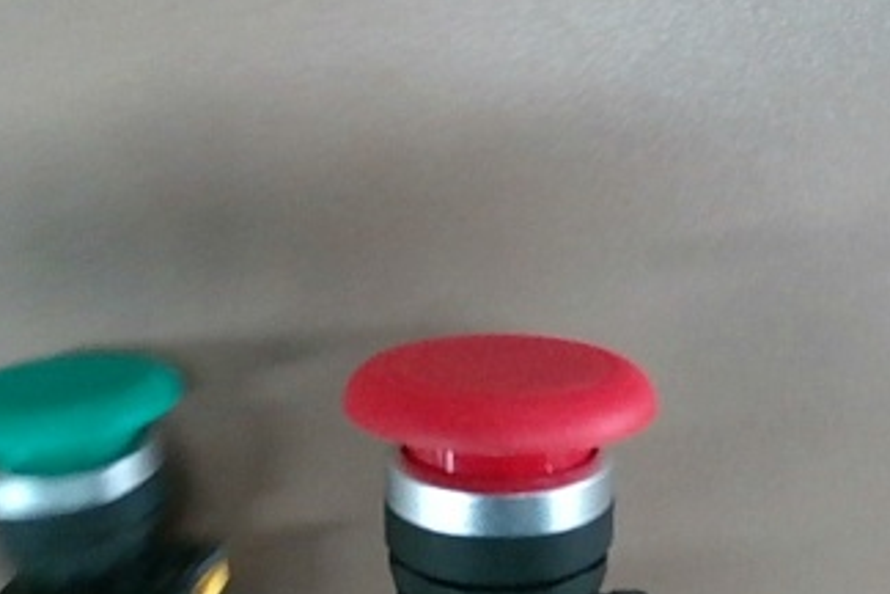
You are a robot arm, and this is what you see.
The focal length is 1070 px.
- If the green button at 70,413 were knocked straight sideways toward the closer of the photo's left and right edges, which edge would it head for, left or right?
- Left
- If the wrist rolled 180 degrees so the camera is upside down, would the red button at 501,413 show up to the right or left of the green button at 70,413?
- Left
